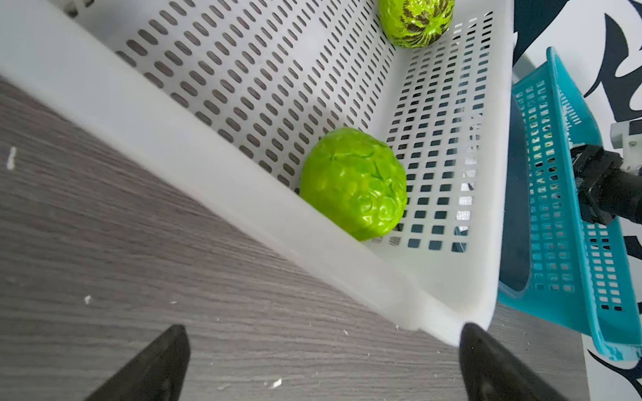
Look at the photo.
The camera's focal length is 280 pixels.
**What's the camera's distance to the spot at pixel (88, 211)?**
Looks like 5.3 inches.

**What's the camera's distance to the spot at pixel (434, 348)?**
Looks like 11.2 inches.

**What's the camera's distance to the spot at pixel (574, 368)?**
Looks like 21.2 inches.

**What's the camera's distance to the spot at pixel (290, 91)?**
Looks like 8.5 inches.

**What's the camera's distance to the spot at pixel (613, 229)?**
Looks like 17.9 inches.

